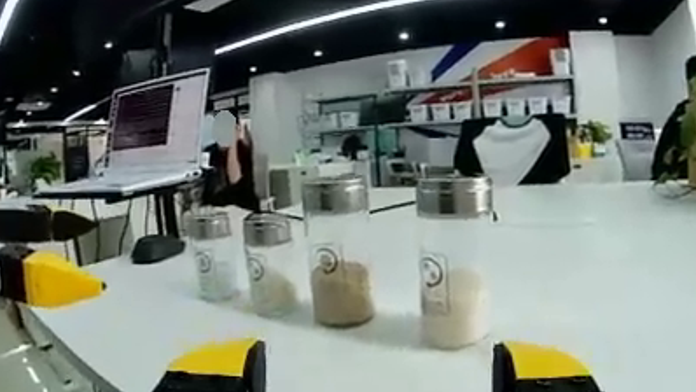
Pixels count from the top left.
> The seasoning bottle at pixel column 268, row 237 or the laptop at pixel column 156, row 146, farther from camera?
The laptop
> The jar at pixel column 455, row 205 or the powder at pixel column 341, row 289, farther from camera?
The powder
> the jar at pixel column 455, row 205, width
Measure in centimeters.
Approximately 4.2cm
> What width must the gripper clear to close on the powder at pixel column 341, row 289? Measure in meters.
Approximately 0.046m
